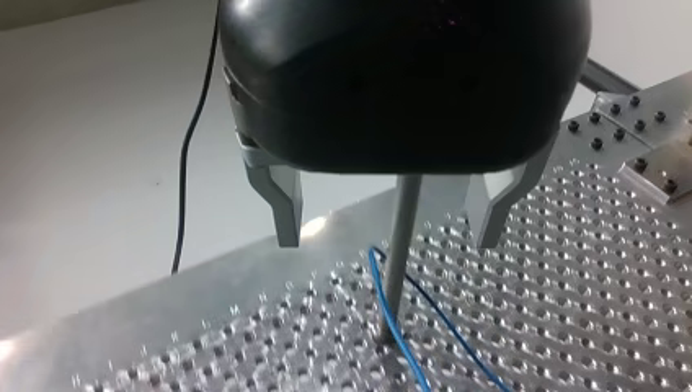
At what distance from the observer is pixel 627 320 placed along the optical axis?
337 millimetres

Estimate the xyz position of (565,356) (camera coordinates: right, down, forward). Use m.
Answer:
(0.137, 0.093, 0.320)

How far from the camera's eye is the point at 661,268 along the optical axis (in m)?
0.368

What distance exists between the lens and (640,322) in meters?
0.336

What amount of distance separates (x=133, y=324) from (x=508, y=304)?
0.829 ft

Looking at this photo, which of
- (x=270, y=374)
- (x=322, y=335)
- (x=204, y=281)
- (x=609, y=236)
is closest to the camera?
(x=270, y=374)

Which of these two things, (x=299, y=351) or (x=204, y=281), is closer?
(x=299, y=351)

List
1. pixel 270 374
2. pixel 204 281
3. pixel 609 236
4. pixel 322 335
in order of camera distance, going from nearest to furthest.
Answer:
pixel 270 374, pixel 322 335, pixel 204 281, pixel 609 236

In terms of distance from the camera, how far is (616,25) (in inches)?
24.85

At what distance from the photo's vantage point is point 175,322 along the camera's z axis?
0.329 meters

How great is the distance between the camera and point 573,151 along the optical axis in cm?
45.9

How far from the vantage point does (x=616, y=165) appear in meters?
0.446

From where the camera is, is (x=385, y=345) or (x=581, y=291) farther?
(x=581, y=291)

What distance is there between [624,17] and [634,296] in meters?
0.433

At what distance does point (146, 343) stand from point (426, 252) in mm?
203

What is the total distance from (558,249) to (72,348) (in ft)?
1.132

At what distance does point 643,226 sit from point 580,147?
0.324ft

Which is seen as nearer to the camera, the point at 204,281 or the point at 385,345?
the point at 385,345

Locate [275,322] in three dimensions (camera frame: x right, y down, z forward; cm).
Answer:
(-5.1, 7.4, 33.0)

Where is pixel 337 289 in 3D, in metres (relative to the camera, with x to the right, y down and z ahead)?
(-0.010, 0.055, 0.349)

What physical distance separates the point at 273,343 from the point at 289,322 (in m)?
0.018

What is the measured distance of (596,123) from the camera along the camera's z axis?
0.489 metres

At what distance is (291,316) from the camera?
1.095 ft
